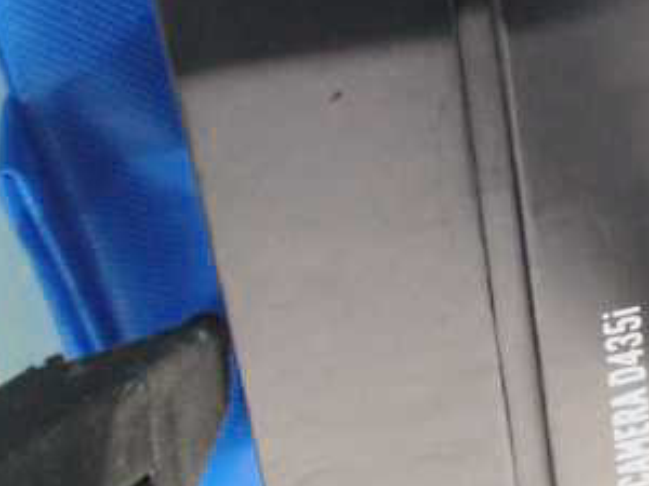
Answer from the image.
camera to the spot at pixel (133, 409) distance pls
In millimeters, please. 133 mm
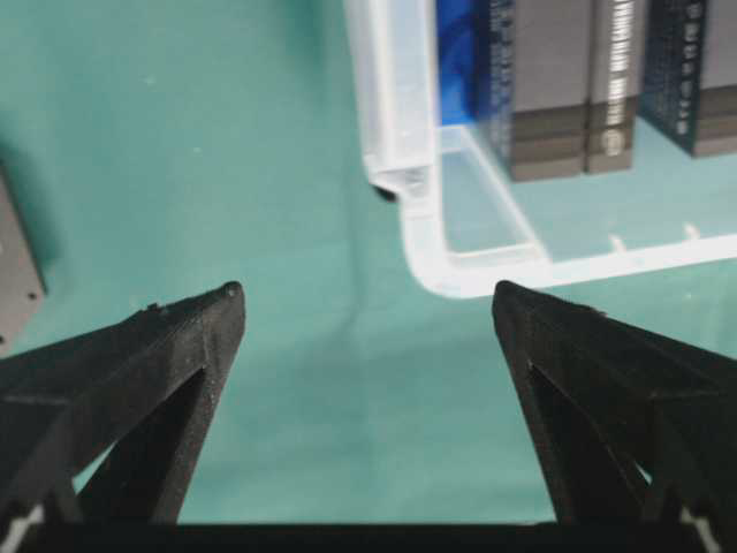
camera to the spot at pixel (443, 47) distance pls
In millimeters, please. 367 mm
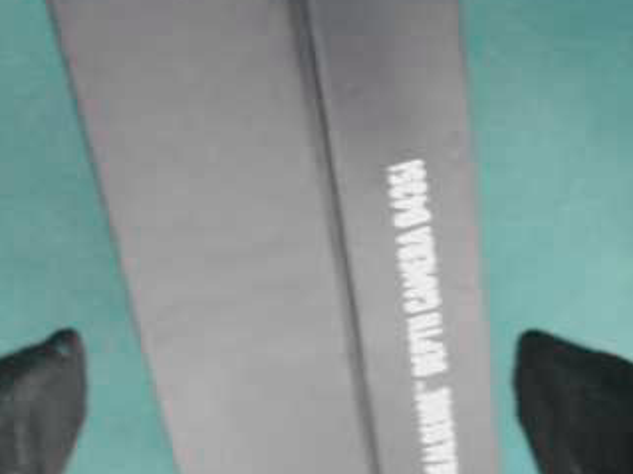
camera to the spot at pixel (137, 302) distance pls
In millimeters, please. 170 mm
